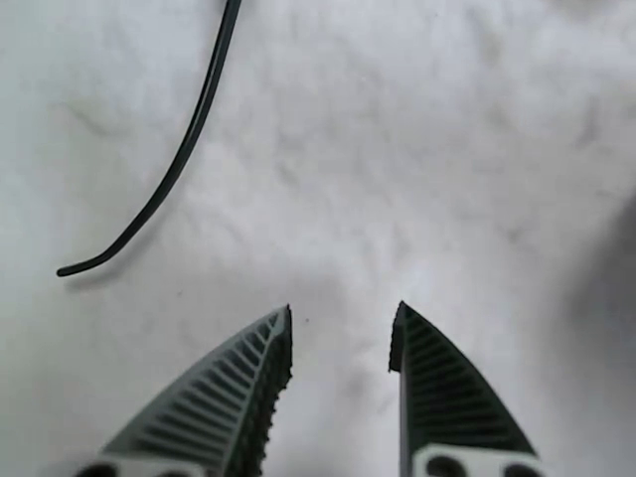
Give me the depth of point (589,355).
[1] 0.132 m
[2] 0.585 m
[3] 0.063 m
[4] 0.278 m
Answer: [1]
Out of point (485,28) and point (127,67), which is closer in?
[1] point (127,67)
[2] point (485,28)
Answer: [2]
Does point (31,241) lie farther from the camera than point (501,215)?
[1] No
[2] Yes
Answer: [2]
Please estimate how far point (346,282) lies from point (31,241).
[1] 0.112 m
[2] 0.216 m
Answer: [1]
